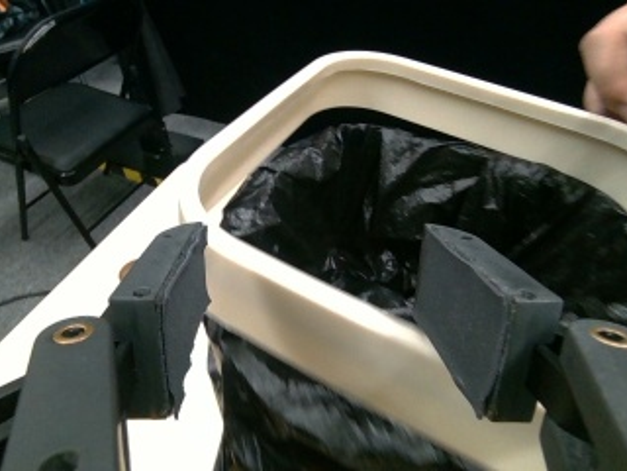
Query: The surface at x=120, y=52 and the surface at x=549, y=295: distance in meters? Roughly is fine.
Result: It's about 1.38 m.
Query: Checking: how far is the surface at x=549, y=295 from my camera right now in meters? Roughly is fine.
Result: Its depth is about 0.07 m.
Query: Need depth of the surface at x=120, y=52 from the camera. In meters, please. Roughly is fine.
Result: Approximately 1.19 m.
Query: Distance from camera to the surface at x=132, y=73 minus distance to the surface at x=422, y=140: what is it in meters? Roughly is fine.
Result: The surface at x=132, y=73 sits 1.11 m further back.
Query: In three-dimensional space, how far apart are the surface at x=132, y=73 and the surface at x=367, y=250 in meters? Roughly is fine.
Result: Looks like 1.37 m.
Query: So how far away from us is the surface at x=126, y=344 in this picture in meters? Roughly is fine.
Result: That's 0.07 m.
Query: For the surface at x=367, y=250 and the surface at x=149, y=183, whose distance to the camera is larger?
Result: The surface at x=149, y=183 is deeper.
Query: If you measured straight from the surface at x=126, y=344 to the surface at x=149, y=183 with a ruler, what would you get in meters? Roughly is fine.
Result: Best guess: 1.78 m.
